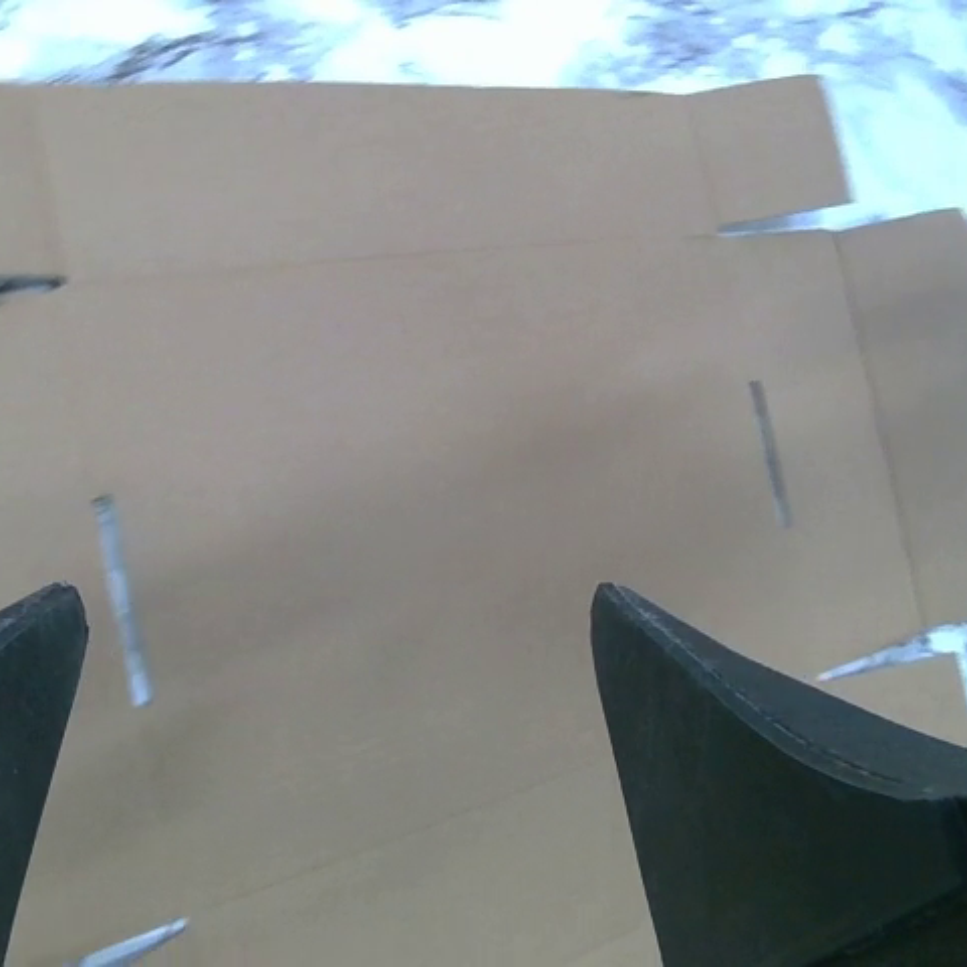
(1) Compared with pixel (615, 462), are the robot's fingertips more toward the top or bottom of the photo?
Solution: Bottom.
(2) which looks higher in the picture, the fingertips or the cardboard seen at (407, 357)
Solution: The cardboard seen at (407, 357).
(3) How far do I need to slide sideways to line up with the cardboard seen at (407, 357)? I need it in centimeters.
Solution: Right: 1.9 cm.
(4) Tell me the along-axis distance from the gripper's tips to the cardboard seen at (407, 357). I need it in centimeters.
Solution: 14.1 cm.
